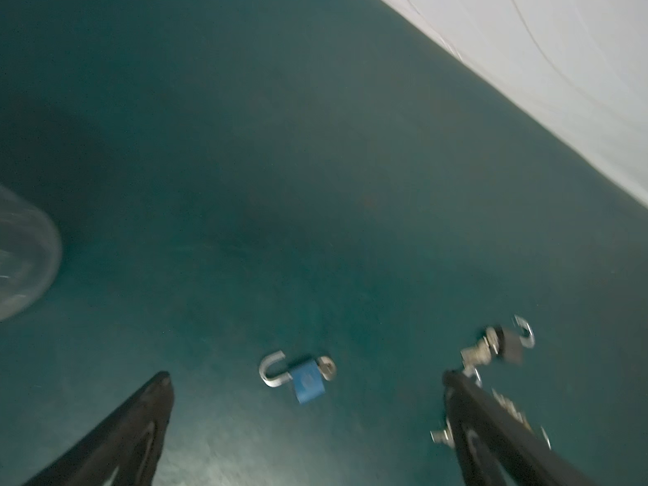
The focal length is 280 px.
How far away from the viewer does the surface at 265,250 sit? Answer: 10.2 in
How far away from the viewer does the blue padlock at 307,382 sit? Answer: 9.4 in
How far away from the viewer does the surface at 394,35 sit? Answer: 15.6 in
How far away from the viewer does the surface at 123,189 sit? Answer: 8.7 in
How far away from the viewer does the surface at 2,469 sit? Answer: 6.5 in
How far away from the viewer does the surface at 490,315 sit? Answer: 13.9 in
